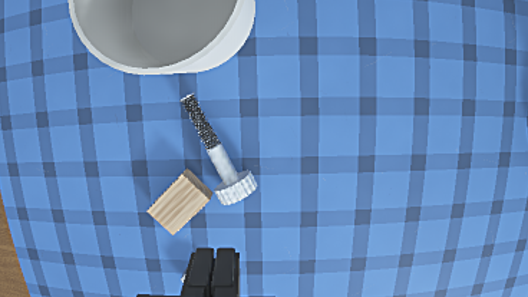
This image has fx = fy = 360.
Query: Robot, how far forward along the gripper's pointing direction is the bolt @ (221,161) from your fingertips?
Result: Still 4.4 in.
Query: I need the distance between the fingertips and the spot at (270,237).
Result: approx 5.6 in
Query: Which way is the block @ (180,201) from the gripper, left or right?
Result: Left!
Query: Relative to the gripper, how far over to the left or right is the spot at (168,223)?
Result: 1.8 in left to line up with the spot at (168,223).
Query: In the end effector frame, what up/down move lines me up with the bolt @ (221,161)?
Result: Just 0.4 in up.
